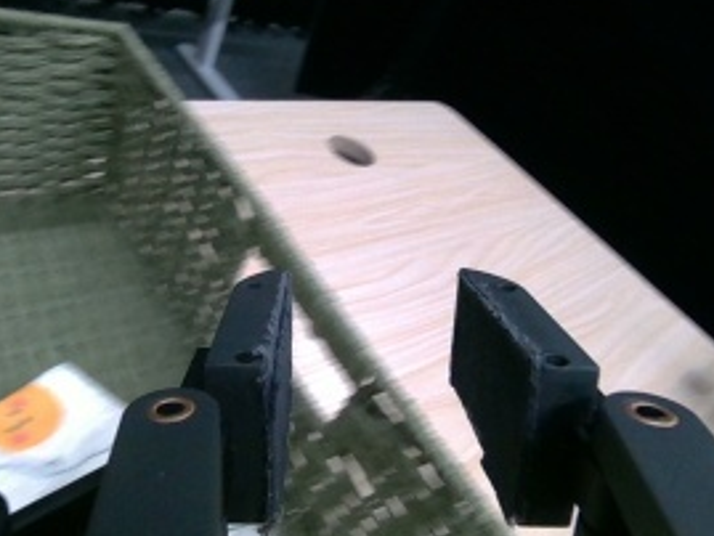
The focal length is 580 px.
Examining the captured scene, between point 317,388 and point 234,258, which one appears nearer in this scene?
point 234,258

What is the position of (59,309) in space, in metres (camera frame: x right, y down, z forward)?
(-0.158, 0.022, 0.294)

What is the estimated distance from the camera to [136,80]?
297 mm

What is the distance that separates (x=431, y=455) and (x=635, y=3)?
138.8 centimetres

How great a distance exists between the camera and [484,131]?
1584 mm

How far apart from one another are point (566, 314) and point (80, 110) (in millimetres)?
425

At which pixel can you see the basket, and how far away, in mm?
[160, 163], 296 mm

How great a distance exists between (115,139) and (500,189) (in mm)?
442

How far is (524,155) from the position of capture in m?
1.51

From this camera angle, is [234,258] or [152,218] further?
[152,218]

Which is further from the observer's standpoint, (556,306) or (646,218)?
(646,218)

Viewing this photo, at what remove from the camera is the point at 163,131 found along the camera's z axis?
0.29m

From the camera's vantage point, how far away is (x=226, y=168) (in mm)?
250

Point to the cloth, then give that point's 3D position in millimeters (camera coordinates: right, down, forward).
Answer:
(27,423), at (-147, 69, 245)

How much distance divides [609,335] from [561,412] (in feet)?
1.65

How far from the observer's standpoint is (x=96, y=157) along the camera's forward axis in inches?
13.62

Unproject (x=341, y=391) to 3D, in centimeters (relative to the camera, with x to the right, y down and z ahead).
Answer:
(-1.0, 7.4, 34.5)

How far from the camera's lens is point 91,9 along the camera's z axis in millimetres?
1880

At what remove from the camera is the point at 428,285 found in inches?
18.26
